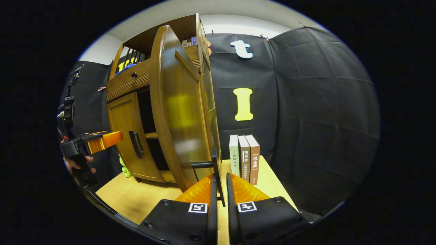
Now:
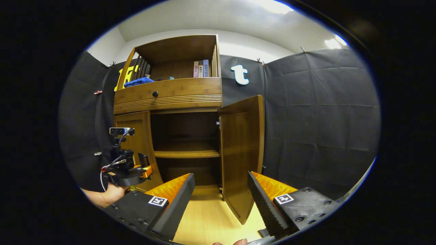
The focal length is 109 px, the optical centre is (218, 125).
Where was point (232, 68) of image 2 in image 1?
[231, 43]
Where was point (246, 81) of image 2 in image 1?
[250, 54]
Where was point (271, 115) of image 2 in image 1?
[284, 91]
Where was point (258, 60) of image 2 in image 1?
[261, 35]
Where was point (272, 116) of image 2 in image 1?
[285, 92]
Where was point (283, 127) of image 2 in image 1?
[298, 103]
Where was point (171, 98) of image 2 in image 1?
[148, 74]
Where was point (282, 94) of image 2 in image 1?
[293, 65]
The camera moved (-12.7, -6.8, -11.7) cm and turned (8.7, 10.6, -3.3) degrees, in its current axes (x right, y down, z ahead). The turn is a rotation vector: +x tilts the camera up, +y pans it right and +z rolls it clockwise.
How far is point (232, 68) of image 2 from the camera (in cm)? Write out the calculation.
Match in image 1: (231, 43)
Lens distortion: too large to triangulate
Depth ≈ 103.9 cm
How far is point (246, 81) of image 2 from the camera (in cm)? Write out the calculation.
Match in image 1: (250, 54)
Lens distortion: too large to triangulate
Depth ≈ 107.7 cm
